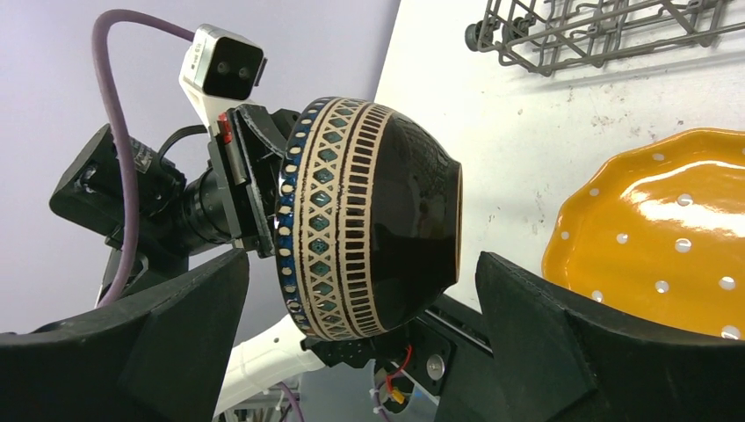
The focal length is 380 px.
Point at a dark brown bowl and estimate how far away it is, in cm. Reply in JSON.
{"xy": [368, 214], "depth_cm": 12.7}
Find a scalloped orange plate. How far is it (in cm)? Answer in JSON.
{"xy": [645, 251], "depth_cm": 26.9}
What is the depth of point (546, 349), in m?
0.091
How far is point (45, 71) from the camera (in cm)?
52.6
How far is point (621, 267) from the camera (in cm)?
28.1
